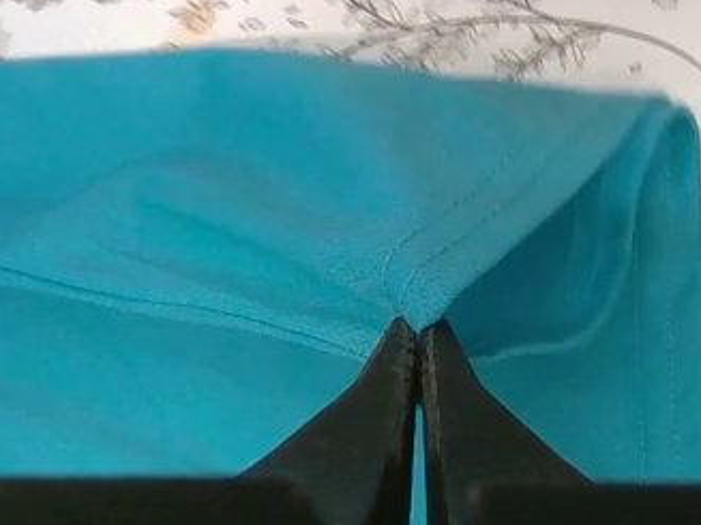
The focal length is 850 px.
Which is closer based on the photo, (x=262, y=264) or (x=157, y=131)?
(x=262, y=264)

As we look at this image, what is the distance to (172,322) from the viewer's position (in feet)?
0.871

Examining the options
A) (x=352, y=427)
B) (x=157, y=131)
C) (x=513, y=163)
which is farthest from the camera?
(x=157, y=131)

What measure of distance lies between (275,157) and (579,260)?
0.089m

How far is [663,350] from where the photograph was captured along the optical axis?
0.213 m

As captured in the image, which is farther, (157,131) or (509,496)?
(157,131)

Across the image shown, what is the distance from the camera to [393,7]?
0.801ft

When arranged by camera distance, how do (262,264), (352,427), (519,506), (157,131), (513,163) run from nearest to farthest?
(519,506), (352,427), (513,163), (262,264), (157,131)

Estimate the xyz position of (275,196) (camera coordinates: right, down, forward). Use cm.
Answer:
(-2.0, -1.8, 23.2)

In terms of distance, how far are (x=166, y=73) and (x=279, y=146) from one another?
1.99 inches

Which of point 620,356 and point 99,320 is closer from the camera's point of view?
point 620,356

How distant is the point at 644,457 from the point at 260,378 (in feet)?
0.368

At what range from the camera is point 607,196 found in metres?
0.209

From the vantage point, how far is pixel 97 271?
25.8 cm

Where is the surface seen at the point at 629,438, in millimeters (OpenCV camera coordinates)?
(72, 45, 214)

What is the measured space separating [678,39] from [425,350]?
14.0 centimetres

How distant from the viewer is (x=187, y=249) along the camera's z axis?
24.6cm

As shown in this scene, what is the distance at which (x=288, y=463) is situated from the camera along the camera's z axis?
85mm

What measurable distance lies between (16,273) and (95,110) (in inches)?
2.23

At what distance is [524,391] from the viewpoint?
21.2 centimetres

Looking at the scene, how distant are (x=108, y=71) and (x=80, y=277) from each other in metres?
0.066

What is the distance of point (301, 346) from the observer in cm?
25.1

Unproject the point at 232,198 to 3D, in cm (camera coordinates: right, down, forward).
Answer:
(-3.2, -1.8, 23.8)
